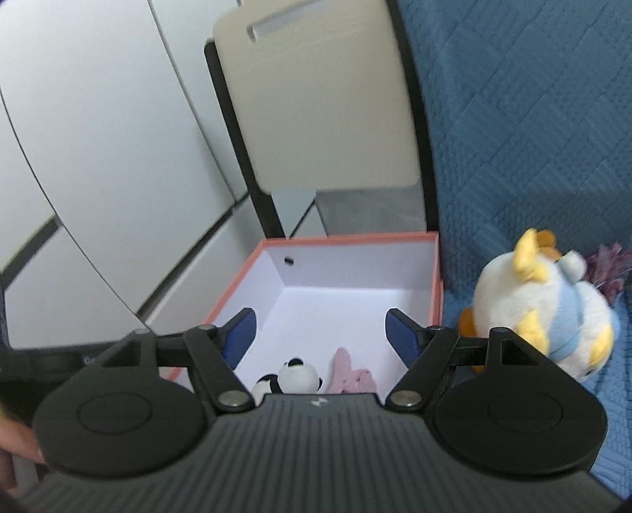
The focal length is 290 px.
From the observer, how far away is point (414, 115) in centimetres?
32.2

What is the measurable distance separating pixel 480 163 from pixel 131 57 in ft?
1.94

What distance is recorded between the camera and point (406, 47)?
27.5 cm

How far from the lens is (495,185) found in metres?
0.31

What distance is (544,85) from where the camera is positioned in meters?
0.22

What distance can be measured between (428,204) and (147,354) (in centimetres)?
37.3

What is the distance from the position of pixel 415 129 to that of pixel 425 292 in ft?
0.80

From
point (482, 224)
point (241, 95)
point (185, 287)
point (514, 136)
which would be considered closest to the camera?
point (514, 136)

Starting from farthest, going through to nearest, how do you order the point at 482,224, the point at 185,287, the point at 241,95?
the point at 185,287
the point at 241,95
the point at 482,224

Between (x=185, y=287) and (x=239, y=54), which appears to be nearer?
(x=239, y=54)

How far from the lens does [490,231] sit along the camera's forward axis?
1.147ft

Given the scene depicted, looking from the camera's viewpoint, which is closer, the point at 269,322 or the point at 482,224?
the point at 482,224

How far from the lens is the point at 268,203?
55.4cm

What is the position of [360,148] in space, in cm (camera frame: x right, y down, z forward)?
(5.6, -13.1, 39.4)

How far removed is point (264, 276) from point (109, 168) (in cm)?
32.8

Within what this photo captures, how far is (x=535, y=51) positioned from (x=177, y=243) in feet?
2.07

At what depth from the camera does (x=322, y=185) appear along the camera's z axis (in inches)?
18.21

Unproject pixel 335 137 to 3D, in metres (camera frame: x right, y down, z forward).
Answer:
(0.022, -0.151, 0.402)

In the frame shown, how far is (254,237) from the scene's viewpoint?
0.71 m

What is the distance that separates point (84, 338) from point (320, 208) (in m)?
0.85

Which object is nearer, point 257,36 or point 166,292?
point 257,36

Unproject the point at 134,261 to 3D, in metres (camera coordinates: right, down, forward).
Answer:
(-0.315, 0.030, 0.434)

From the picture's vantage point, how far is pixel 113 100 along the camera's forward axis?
369mm
